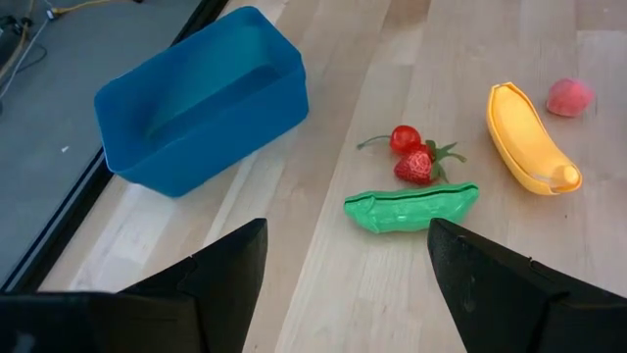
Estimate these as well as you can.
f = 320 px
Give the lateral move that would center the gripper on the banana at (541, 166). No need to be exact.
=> Right 14 cm.
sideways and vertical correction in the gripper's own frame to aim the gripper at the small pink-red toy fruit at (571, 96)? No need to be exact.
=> Right 19 cm, up 3 cm.
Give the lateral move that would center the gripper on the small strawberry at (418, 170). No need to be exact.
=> Right 7 cm.
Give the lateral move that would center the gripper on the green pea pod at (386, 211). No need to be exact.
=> Right 4 cm.
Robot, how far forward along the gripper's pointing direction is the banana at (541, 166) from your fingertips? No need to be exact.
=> 10 cm.
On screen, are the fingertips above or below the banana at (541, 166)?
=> Below.
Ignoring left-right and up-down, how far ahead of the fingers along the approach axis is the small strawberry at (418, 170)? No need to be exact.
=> 13 cm.
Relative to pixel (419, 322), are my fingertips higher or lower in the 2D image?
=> Higher.
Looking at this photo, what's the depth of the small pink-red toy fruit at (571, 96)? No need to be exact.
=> 24 cm.
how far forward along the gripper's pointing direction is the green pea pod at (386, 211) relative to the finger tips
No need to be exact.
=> 11 cm.
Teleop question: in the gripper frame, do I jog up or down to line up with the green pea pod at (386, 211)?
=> Down.
